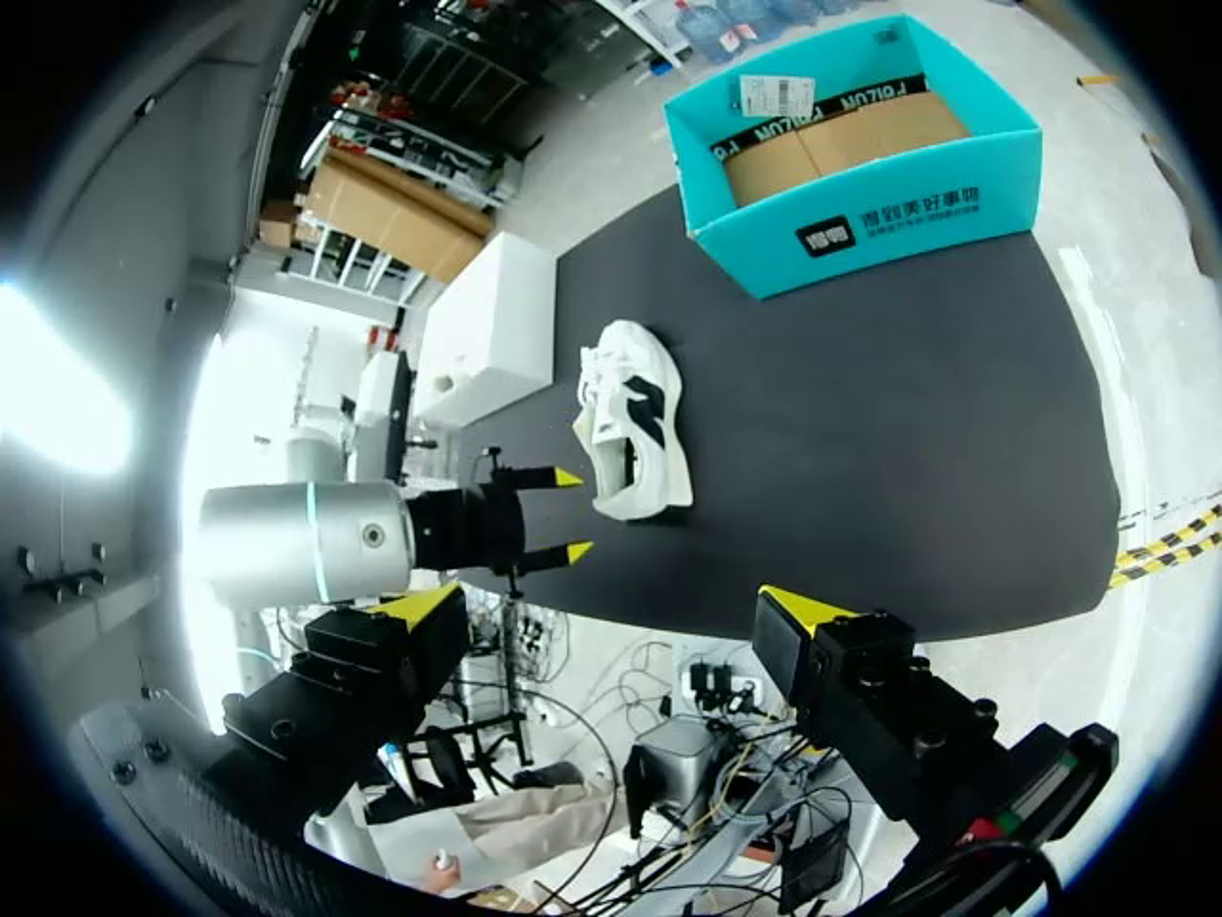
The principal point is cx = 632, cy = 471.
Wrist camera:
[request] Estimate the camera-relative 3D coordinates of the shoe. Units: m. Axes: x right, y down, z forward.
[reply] (0.020, -0.079, 0.496)
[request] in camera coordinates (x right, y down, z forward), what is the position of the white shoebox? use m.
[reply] (-0.213, -0.207, 0.648)
